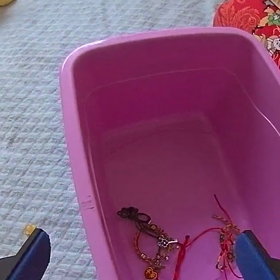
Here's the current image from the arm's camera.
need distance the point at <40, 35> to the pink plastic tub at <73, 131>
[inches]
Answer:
15.0
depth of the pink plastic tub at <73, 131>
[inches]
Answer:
9.5
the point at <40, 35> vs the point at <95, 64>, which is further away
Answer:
point at <40, 35>
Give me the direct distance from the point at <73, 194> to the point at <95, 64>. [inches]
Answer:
8.1
